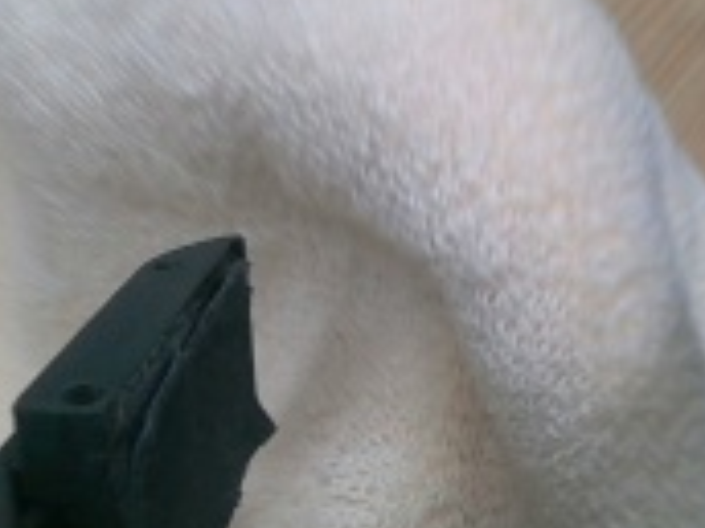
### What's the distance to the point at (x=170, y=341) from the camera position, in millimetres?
It's about 81 millimetres away.

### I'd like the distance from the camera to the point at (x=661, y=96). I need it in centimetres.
It's roughly 27.7 centimetres from the lens.

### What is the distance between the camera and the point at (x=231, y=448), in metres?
It's roughly 0.095 metres from the lens.

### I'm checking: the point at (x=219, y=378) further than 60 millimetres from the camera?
yes

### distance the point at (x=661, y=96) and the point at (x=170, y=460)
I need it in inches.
My estimate is 9.5 inches.

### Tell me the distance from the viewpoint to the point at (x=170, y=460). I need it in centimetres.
7.9 centimetres, roughly.

